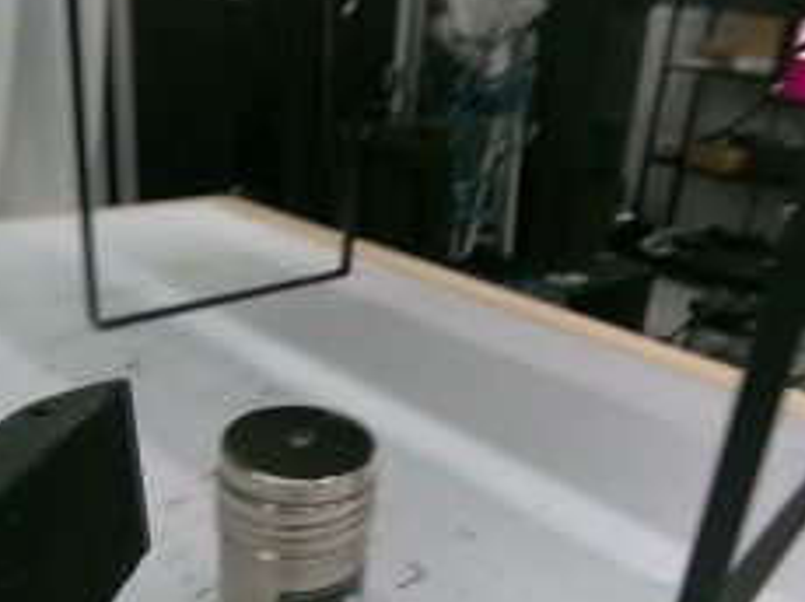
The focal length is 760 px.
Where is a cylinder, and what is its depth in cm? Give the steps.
Position in the image: (292, 561)
Endpoints: (218, 563), (365, 563)
Size in the image = 365 - 218 = 147 px
Actual size: about 3.7 cm
Depth = focal length * actual size / size in the image = 760 * 3.7 / 147 = 19.1 cm
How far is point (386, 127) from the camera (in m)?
2.058
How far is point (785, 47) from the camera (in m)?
1.512
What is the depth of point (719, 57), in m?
2.892
